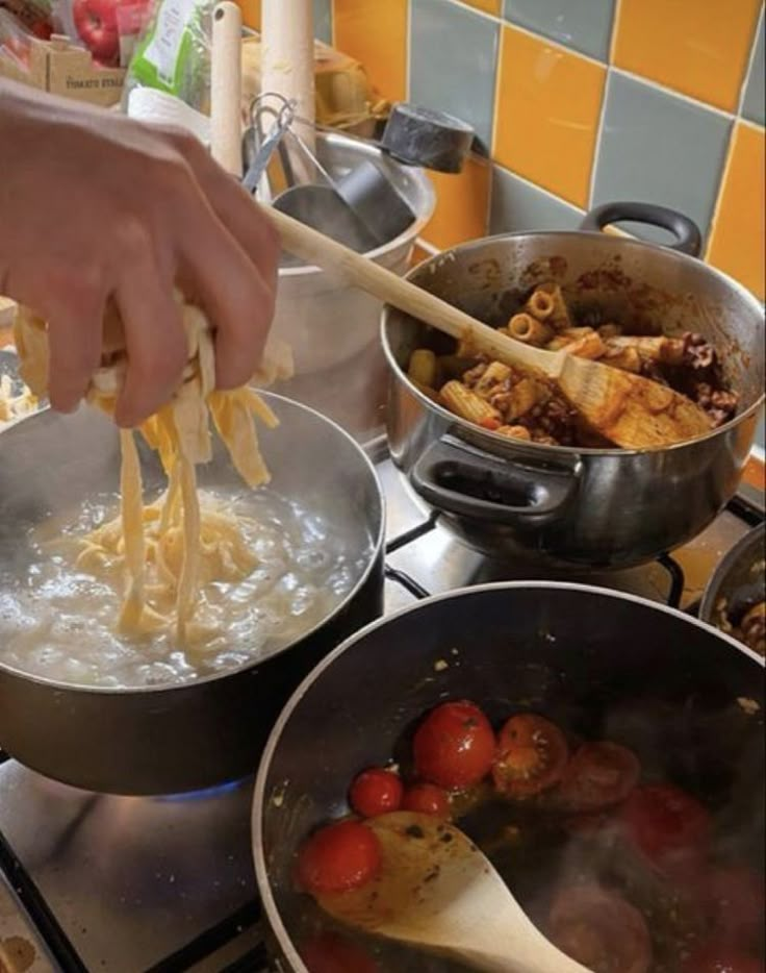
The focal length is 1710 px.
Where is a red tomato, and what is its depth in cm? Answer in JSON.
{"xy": [454, 746], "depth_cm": 80.9}
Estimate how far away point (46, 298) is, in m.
0.626
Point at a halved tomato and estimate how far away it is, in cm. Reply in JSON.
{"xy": [666, 825], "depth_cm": 80.4}
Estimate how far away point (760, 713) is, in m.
0.777
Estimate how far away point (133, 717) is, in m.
0.724
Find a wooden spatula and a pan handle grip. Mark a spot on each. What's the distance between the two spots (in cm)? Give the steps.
Wooden spatula: at (573, 376), depth: about 90.0 cm
Pan handle grip: at (490, 484), depth: about 82.0 cm
Difference in the image plane: about 7.5 cm
Depth difference = 90.0 - 82.0 = 8.0 cm
Distance = sqrt(difference in the image plane^2 + depth difference^2) = sqrt(7.5^2 + 8.0^2) = 11.0 cm
